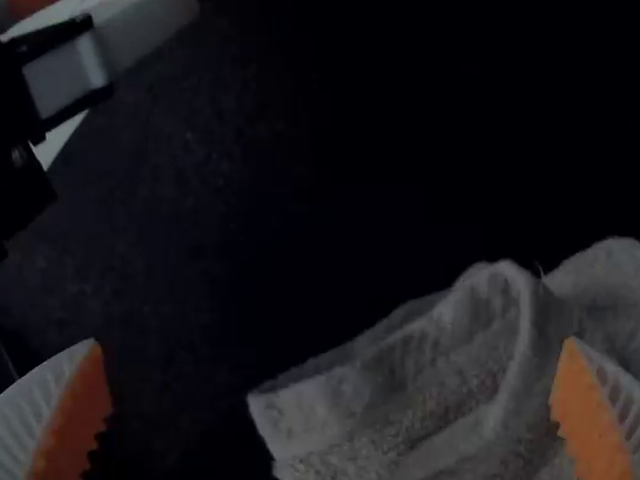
Query: Out of point (143, 235) and point (330, 471), which one is the farther away? Reply in plain English.
Result: Measured from the camera, the farther of point (143, 235) and point (330, 471) is point (143, 235).
Query: please estimate depth for point (163, 391)
Use centimeters. Reply in plain English.
Result: Point (163, 391) is at a depth of 27.4cm.
Query: Give me the depth of point (277, 418). Use centimeters. Reply in plain English.
Result: The depth of point (277, 418) is 18.7cm.
Query: Depth to point (269, 136), please. Use centimeters. Reply in plain English.
Result: Relative to the camera, point (269, 136) sits at a depth of 29.1cm.
Query: Range to point (635, 407) in centimeters? Reply in plain English.
Result: Along the camera's viewing axis, point (635, 407) is 9.9cm out.
Query: At what distance from the camera does point (139, 347) appear in centimeters? Reply in plain English.
Result: Seen from the camera, point (139, 347) lies at a depth of 29.2cm.
Query: Distance between point (635, 407) and point (143, 235) please
Use centimeters. Reply in plain English.
Result: Between point (635, 407) and point (143, 235), the distance is 26.4cm.
